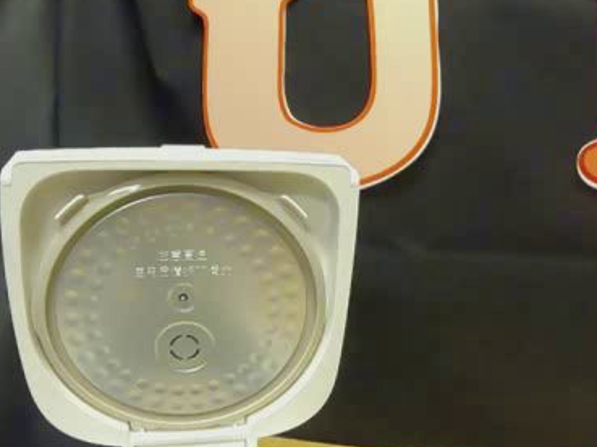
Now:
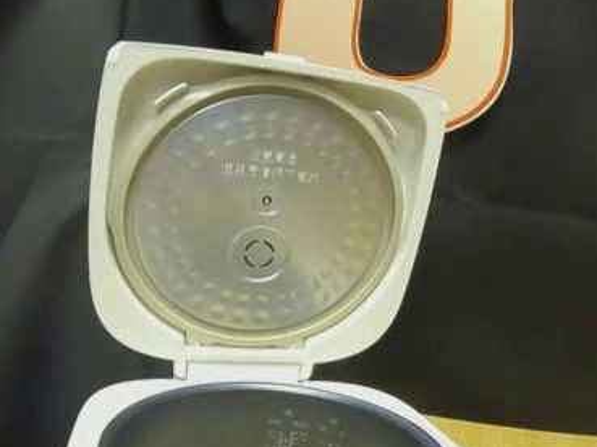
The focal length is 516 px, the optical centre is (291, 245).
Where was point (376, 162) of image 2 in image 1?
[288, 246]
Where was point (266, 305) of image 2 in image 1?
[201, 391]
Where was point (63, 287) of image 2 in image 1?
hidden
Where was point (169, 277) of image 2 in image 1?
[102, 375]
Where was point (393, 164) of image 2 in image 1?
[308, 244]
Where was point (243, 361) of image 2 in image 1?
[188, 442]
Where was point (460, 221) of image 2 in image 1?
[405, 270]
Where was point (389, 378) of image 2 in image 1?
[357, 424]
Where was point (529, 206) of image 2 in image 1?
[475, 249]
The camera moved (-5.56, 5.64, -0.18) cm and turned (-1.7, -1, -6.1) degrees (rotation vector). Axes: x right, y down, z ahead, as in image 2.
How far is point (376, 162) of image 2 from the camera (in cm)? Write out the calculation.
Match in image 1: (288, 246)
Lens distortion: too large to triangulate
Estimated depth ≈ 36.7 cm
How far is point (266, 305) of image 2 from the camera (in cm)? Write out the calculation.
Match in image 1: (201, 391)
Lens distortion: too large to triangulate
Estimated depth ≈ 38.9 cm
